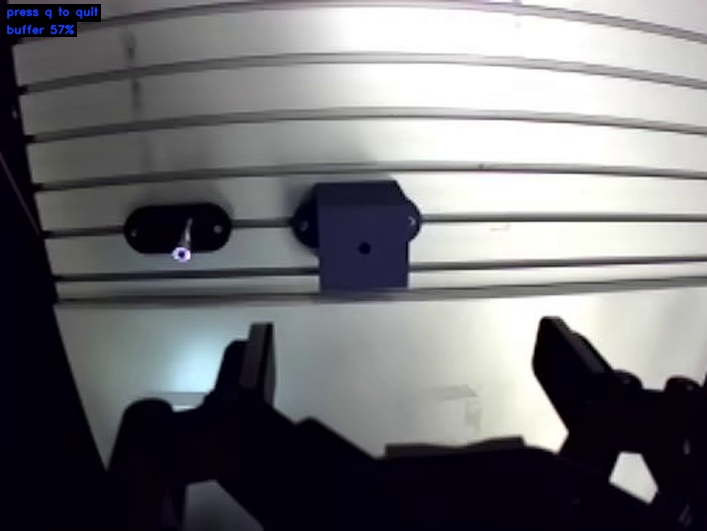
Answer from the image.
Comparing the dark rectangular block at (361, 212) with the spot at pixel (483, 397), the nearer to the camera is the dark rectangular block at (361, 212).
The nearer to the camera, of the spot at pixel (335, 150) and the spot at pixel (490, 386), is the spot at pixel (335, 150).
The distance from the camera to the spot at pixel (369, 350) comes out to 55.3 centimeters.
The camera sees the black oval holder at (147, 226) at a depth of 47.8 centimeters.
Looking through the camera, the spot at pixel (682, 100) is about 47.2 centimeters away.
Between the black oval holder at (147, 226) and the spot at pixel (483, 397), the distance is 40.1 centimeters.
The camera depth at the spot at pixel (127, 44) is 42.1 centimeters.
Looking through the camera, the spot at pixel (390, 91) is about 45.8 centimeters away.
